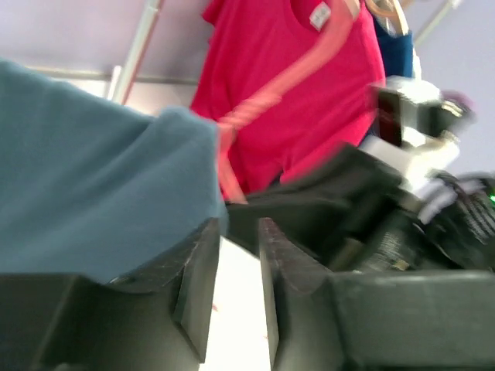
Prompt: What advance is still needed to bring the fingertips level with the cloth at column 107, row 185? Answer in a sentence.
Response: Along the gripper's pointing direction, the cloth at column 107, row 185 lies ahead of the fingertips by 0.029 meters.

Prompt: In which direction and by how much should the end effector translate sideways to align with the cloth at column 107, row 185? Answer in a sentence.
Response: The off-center distance of the cloth at column 107, row 185 from the gripper centerline is 0.075 meters left.

